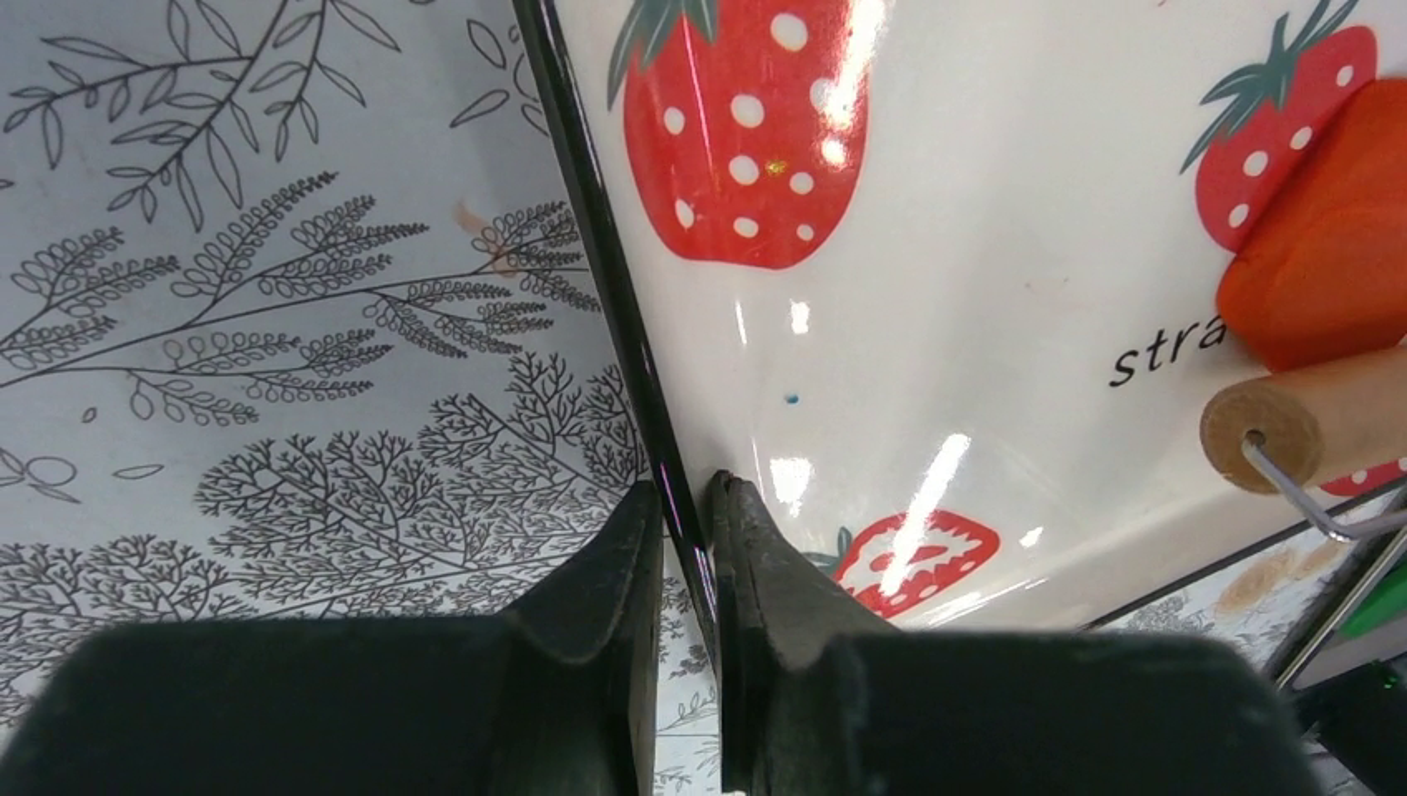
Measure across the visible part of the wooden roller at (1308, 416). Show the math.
Actual span ≈ 2.9 cm
Edge pixels: (1298, 370), (1323, 482)
Apparent span = sqrt((1323 - 1298)^2 + (482 - 370)^2) = 115 px
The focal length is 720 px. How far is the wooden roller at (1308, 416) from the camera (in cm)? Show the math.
Depth = focal length * actual span / apparent span = 720 * 2.9 / 115 = 18.2 cm
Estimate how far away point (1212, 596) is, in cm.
31.1
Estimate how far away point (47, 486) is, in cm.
11.0
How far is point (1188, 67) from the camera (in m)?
0.140
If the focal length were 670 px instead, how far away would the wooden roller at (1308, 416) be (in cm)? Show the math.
Depth = focal length * actual span / apparent span = 670 * 2.9 / 115 = 16.9 cm
